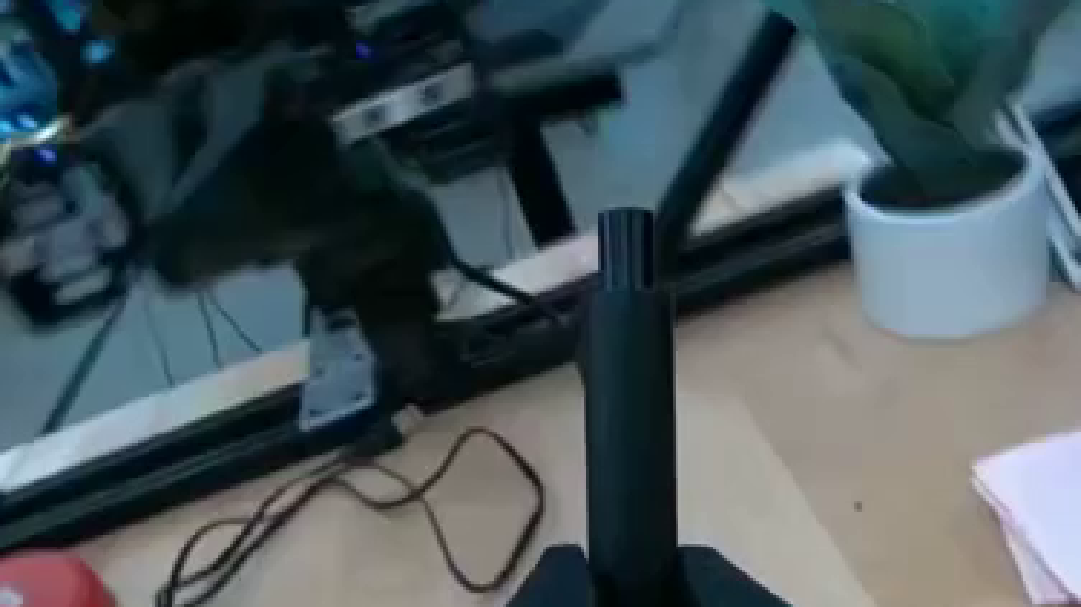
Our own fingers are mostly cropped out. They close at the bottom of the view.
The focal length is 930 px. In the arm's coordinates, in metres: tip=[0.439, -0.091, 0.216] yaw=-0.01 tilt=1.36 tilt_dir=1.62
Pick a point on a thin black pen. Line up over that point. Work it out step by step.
Thin black pen: pixel (625, 438)
Spot straight below the gripper: (634, 581)
Gap right in the picture ≈ 0.004 m
Gap up in the picture ≈ 0.001 m
Picture right, in the arm's axes = (cos(yaw), sin(yaw)) = (cos(-0.01), sin(-0.01)) = (1.000, -0.010)
Picture up, in the arm's axes = (-sin(yaw), cos(yaw)) = (0.010, 1.000)
Move = gap right * picture right + gap up * picture up = 0.004 * (1.000, -0.010) + 0.001 * (0.010, 1.000) = (0.004, 0.001) m
Target = tip + move = (0.439, -0.091) + (0.004, 0.001) = (0.443, -0.090) m
Length of the move = sqrt(0.004^2 + 0.001^2) = 0.004 m
Lined up before moving (within 0.02 m)? 0.004 < 0.02, so yes
